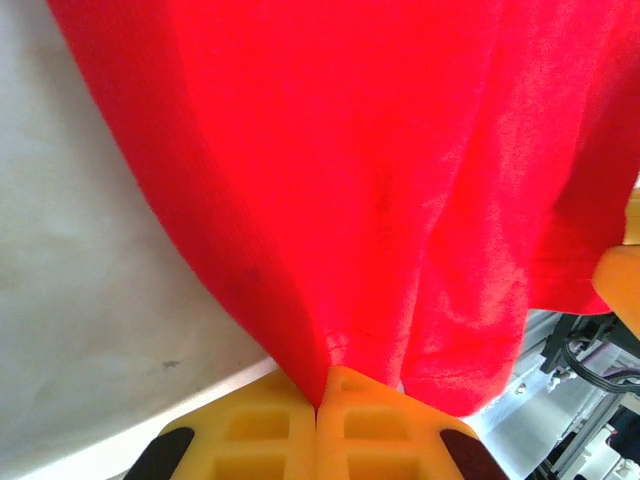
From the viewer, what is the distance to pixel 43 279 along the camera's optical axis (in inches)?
2.40

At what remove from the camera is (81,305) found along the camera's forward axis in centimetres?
6.7

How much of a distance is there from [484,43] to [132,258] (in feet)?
0.28

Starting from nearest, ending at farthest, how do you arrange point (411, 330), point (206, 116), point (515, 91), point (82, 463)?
point (206, 116), point (82, 463), point (515, 91), point (411, 330)

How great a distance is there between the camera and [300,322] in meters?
0.08

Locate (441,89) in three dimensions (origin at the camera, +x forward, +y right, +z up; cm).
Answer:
(8.8, 2.9, 3.5)

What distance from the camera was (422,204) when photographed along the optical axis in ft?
0.33

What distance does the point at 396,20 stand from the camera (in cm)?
7.5

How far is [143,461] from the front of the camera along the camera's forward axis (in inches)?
2.19

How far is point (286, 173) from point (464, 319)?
101 mm

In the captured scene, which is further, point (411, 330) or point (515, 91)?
point (411, 330)

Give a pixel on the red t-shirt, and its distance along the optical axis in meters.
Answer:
[380, 180], 0.093 meters

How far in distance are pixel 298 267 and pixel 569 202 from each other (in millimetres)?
126

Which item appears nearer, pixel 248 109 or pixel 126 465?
pixel 248 109

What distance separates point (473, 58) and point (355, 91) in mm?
31

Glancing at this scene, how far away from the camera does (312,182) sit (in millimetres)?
84

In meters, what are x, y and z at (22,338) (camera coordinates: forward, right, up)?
(0.064, -0.048, -0.016)

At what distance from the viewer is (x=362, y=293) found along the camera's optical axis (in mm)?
108
